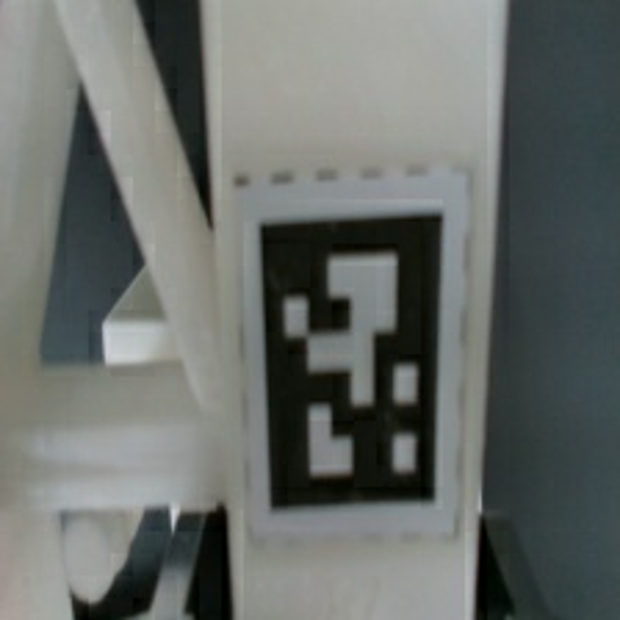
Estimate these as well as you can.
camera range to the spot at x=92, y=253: 8 inches
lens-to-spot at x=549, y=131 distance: 8 inches
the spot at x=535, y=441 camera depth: 9 inches
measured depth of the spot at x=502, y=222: 8 inches
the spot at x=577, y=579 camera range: 9 inches
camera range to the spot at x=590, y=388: 8 inches
